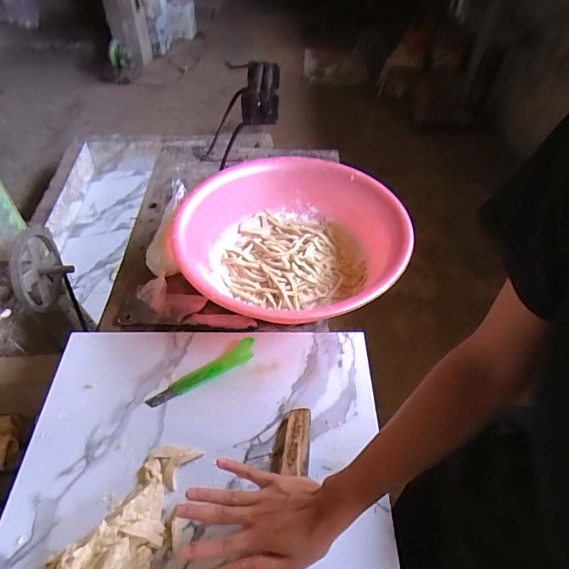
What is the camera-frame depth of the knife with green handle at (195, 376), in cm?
64.2
